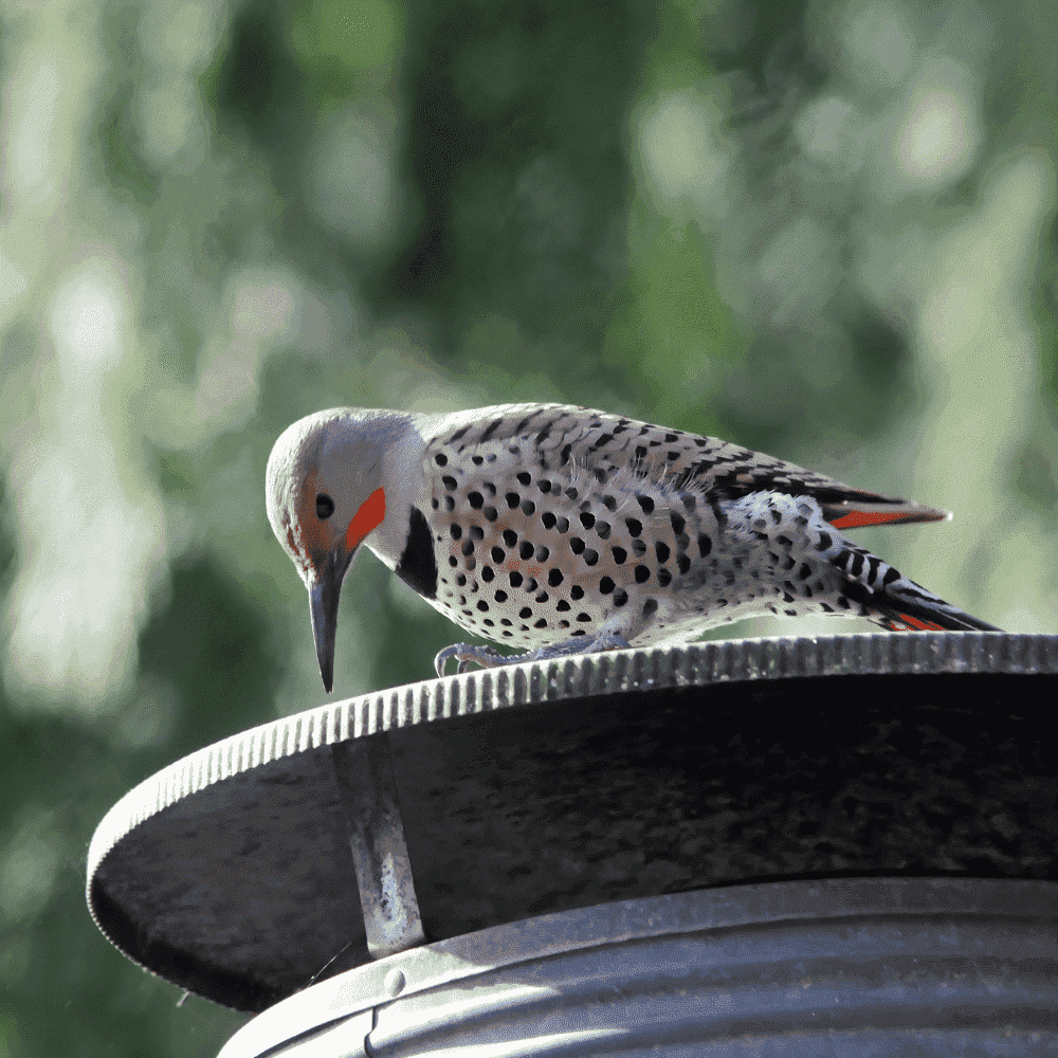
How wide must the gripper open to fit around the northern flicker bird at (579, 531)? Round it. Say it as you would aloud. nine centimetres
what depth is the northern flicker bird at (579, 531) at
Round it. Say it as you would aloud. seventy-two centimetres
